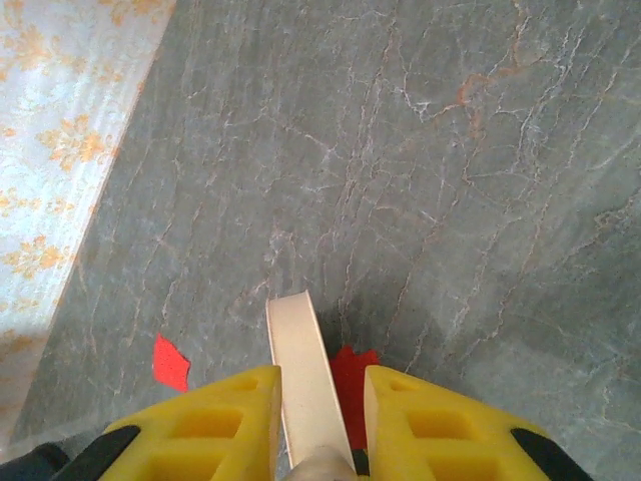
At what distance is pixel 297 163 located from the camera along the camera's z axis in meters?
0.25

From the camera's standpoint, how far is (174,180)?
0.32 m

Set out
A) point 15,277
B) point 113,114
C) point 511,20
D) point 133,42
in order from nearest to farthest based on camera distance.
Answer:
point 511,20
point 133,42
point 113,114
point 15,277

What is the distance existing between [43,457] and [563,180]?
583mm

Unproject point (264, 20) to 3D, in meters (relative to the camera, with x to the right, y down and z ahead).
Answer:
(-0.040, -0.147, 0.264)

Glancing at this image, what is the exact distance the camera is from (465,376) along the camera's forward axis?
19.0 cm

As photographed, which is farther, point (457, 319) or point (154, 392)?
point (154, 392)

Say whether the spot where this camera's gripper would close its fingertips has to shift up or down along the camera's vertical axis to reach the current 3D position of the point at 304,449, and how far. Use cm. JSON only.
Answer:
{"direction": "down", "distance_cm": 4.3}

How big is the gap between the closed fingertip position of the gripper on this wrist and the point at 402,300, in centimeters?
12.2

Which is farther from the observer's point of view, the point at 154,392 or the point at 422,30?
the point at 154,392

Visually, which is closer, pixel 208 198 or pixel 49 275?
pixel 208 198

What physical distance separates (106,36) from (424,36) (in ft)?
0.84

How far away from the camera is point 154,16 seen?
12.70 inches

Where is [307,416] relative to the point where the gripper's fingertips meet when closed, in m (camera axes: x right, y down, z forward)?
(-0.007, 0.034, 0.057)

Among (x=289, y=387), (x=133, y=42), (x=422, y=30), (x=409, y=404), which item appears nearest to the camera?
(x=409, y=404)

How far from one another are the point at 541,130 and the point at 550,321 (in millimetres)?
83

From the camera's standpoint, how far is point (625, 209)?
0.504 feet

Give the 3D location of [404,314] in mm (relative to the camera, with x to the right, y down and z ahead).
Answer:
(42, 41, 208)

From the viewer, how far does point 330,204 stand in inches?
9.24

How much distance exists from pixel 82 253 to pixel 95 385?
141mm

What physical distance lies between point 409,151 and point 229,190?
5.46 inches

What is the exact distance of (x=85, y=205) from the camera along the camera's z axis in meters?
0.40

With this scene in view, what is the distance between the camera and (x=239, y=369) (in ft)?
0.92

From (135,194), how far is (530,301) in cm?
33.1

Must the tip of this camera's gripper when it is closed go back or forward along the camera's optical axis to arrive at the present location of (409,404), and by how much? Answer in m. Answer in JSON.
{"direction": "back", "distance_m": 0.021}

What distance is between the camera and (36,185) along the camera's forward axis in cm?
35.6

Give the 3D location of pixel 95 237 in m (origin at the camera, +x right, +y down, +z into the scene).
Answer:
(-0.238, 0.001, 0.404)
